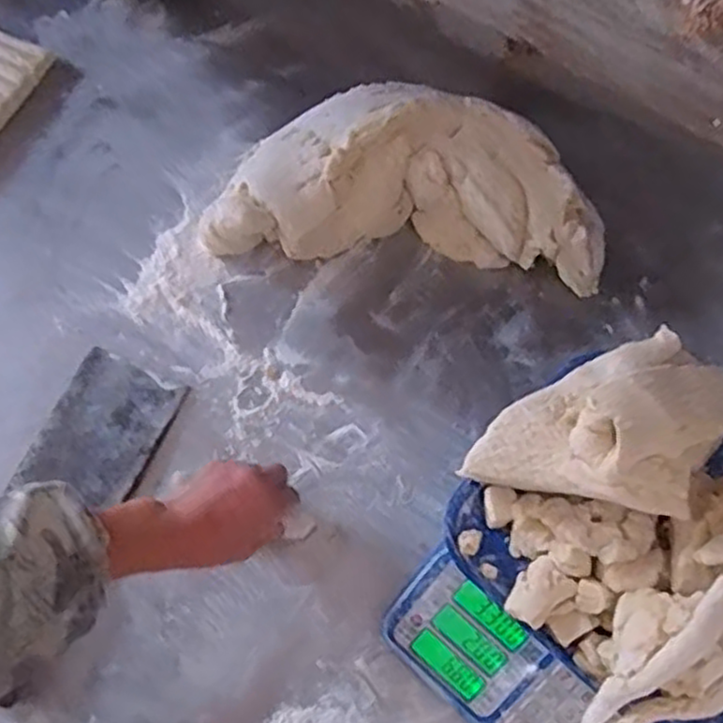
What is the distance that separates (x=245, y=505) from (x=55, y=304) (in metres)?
0.331

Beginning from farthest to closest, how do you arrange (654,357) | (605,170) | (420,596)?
(605,170) > (420,596) > (654,357)

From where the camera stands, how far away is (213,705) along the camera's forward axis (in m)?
0.613

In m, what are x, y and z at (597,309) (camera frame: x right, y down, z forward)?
(0.247, -0.054, 0.770)

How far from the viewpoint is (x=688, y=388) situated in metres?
0.520

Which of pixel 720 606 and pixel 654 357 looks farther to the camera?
pixel 654 357

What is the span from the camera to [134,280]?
2.520ft

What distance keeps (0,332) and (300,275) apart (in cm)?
30.1

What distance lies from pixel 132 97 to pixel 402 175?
346mm

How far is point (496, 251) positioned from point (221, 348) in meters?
0.299

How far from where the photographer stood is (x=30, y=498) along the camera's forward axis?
0.467 metres

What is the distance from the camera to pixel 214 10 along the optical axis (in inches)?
37.59

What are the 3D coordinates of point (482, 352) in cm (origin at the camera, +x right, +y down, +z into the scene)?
(12.3, -0.9, 74.8)

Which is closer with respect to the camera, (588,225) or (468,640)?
(468,640)

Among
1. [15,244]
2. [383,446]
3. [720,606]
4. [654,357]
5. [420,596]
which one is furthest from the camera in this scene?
[15,244]

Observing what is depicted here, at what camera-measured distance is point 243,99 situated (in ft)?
2.911

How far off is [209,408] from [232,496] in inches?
6.38

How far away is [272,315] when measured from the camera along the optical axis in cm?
75.7

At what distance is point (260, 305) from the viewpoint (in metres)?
0.763

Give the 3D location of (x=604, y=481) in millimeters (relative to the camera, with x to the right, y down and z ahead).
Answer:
(159, 79, 478)

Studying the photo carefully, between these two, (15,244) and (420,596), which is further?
(15,244)

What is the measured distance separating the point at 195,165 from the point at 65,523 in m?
0.474

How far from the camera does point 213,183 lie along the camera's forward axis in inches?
32.23
